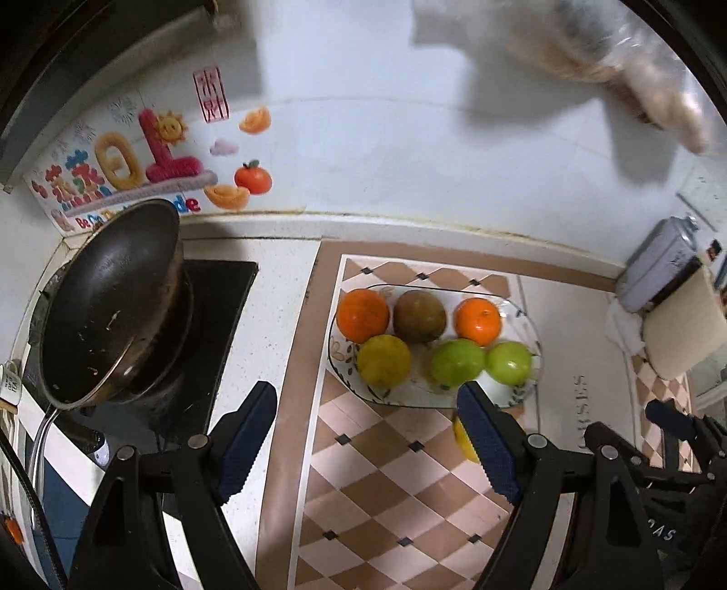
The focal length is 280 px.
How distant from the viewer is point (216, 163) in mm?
334

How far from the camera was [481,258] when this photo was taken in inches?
16.92

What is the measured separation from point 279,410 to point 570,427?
394mm

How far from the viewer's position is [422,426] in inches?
11.86

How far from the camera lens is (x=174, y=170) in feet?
1.11

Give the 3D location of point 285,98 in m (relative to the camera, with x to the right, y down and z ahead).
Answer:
(-0.096, -0.250, 0.251)

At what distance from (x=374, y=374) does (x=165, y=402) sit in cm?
29.3

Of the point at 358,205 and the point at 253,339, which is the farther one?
the point at 358,205

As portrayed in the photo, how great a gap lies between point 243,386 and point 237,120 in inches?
13.73

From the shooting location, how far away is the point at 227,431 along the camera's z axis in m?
0.08

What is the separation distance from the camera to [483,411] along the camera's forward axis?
0.09 m

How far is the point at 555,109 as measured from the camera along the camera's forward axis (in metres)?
0.21

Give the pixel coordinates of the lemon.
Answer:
(464,440)

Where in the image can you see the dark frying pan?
(108, 303)

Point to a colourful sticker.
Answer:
[131, 167]

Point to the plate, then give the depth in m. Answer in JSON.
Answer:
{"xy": [526, 390], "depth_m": 0.293}

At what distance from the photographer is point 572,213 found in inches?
13.19

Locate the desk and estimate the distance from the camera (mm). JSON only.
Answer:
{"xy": [291, 291], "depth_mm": 397}

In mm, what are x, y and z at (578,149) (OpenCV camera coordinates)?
(283, -211, 243)

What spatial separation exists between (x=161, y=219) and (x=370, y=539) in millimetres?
475

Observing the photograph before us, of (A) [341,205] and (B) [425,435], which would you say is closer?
(B) [425,435]

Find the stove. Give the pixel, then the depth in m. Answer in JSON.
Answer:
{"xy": [218, 318], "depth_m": 0.368}

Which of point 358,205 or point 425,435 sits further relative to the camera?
point 358,205
